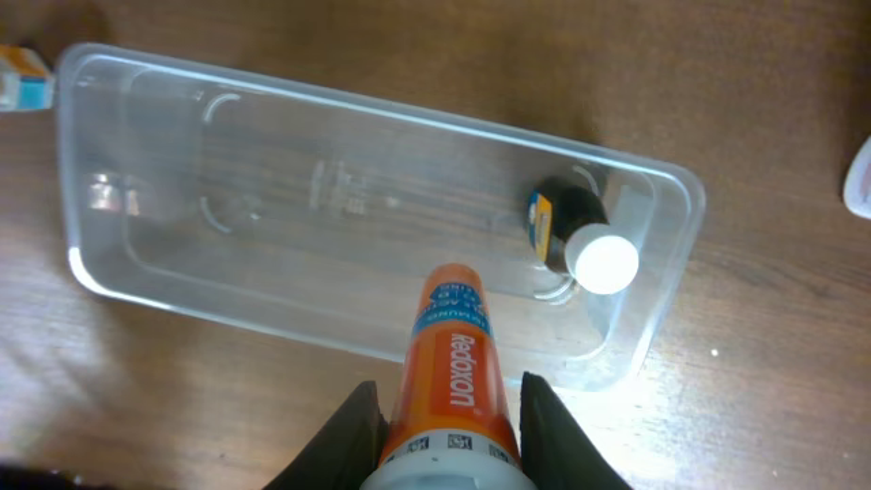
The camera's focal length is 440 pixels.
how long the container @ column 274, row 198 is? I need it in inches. 12.7 in
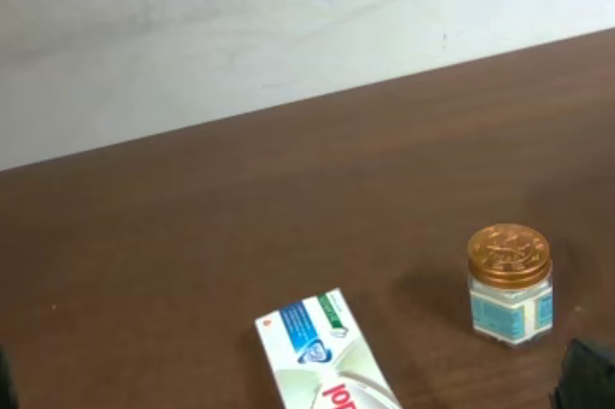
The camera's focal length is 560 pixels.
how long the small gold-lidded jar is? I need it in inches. 2.4 in
